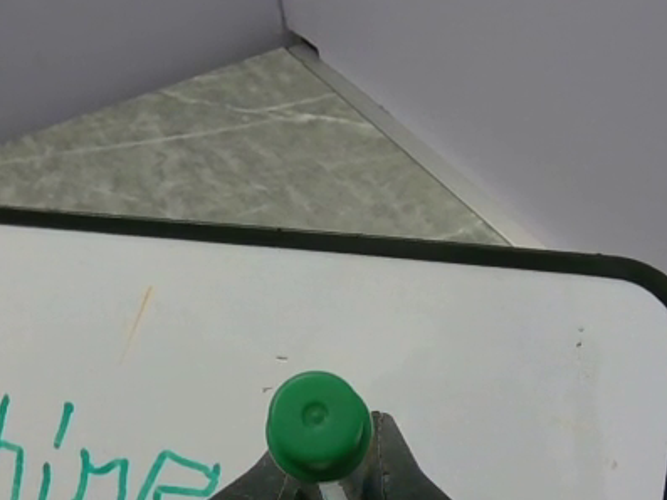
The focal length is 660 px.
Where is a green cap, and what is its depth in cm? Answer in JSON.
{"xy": [316, 418], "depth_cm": 9.4}
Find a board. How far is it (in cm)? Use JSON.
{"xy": [41, 376], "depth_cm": 21.0}
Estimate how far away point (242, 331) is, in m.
0.198
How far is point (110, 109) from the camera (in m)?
0.630
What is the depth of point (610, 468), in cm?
17.8
